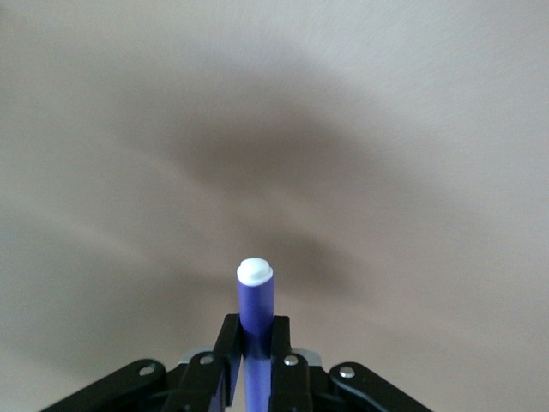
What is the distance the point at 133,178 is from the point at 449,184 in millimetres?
165

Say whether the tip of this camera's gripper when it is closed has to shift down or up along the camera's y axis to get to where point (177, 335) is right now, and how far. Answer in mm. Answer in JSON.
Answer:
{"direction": "down", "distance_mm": 22}

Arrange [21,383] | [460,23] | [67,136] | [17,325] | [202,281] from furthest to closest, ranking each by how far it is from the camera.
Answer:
[21,383], [17,325], [202,281], [67,136], [460,23]

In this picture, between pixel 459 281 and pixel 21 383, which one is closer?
pixel 459 281

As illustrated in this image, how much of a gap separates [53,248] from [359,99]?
197mm

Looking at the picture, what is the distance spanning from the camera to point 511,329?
0.650 ft

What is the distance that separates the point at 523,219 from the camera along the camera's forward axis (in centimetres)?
17.0

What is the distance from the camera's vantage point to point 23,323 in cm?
23.1

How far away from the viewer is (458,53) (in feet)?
0.470

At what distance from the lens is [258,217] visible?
0.599 ft

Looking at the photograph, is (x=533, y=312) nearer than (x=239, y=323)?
No

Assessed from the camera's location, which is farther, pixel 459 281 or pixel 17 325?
pixel 17 325

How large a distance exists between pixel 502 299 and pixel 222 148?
0.589ft

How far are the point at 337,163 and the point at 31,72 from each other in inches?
6.18

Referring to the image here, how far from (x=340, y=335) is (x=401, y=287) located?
0.051m

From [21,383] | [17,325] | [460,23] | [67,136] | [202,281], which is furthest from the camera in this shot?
[21,383]

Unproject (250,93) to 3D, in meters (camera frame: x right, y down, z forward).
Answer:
(-0.013, -0.055, 0.157)

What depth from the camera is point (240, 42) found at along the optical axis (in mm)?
149

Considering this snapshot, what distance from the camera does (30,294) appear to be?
0.220m

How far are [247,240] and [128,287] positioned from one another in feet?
0.284

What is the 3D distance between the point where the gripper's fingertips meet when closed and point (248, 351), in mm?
19

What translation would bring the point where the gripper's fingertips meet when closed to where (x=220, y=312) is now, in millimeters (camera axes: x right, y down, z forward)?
(-26, 3, 47)

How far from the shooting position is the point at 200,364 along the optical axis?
11.5cm

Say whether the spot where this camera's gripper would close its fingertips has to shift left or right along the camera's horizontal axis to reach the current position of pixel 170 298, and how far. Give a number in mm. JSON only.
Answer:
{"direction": "left", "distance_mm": 58}

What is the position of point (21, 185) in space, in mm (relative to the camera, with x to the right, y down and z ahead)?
(-145, -14, 187)

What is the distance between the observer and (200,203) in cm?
18.2

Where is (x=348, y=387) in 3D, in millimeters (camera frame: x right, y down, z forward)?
(22, 55, 102)
